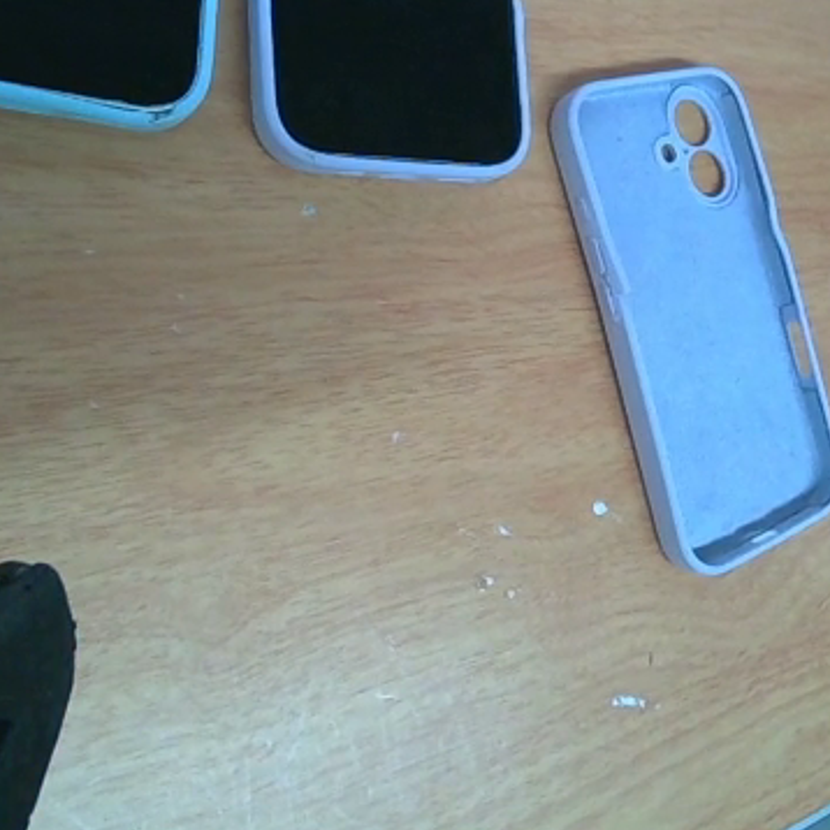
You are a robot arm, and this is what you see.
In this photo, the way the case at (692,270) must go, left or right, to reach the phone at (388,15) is left.
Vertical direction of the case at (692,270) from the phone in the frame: down
